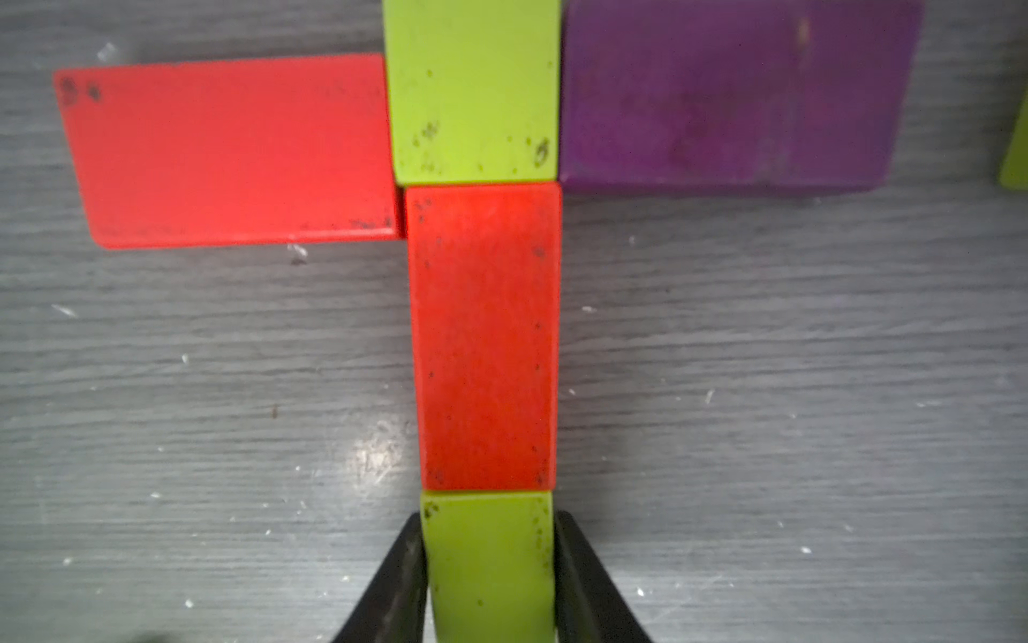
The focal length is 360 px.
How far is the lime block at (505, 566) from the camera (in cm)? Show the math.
Physical span ≈ 2.7 cm
Opposite edges: (428, 566), (553, 566)
Span in the image = 553 - 428 = 125 px
Depth = focal length · physical span / span in the image = 360 · 2.7 / 125 = 7.8 cm
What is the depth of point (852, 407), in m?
0.084
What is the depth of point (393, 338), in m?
0.086
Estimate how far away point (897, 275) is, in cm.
7.8
